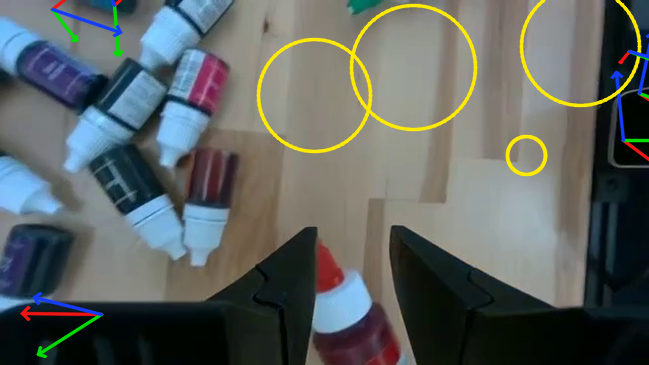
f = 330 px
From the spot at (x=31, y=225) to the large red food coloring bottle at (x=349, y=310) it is 125 mm.
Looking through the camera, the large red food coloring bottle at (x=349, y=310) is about 131 mm away.
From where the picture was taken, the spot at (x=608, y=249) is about 199 mm away.
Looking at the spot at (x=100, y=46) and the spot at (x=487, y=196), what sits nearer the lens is the spot at (x=100, y=46).
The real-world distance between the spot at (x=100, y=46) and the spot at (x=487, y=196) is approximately 197 mm.
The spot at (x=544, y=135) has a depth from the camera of 187 mm.
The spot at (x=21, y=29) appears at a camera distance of 117 mm.
